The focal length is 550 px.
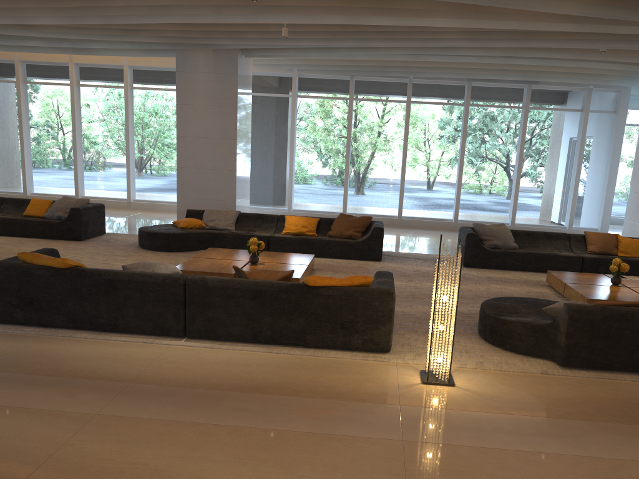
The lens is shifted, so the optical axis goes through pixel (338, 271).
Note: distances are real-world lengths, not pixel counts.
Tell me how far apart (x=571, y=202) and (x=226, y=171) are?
8.16 metres

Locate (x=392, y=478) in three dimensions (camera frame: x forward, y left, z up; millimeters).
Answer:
(3088, -299, -1157)

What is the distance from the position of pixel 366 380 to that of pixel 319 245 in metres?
4.93

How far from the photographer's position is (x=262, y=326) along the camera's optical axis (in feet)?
16.2

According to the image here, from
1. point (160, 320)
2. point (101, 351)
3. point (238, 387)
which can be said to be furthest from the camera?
point (160, 320)

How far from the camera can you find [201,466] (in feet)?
10.2

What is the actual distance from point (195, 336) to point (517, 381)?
9.29 ft

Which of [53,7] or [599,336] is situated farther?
[53,7]

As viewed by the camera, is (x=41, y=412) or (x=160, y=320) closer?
(x=41, y=412)

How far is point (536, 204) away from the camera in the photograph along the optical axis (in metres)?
13.6

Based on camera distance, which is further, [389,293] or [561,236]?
[561,236]

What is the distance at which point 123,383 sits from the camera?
4100 millimetres

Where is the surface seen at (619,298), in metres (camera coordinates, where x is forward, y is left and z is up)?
(6.61, -3.36, -0.32)

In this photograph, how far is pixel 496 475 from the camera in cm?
318

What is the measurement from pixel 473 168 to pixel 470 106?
144 centimetres

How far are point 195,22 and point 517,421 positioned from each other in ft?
23.8

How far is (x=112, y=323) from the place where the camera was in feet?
16.6

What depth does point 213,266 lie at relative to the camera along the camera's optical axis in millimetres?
7091

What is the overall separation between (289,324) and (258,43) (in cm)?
655

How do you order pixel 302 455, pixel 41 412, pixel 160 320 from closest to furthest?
pixel 302 455, pixel 41 412, pixel 160 320

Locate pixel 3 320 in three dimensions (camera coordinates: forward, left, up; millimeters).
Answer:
(5127, 3106, -458)

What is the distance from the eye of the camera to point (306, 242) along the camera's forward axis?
912cm

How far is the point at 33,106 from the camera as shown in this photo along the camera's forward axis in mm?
13995
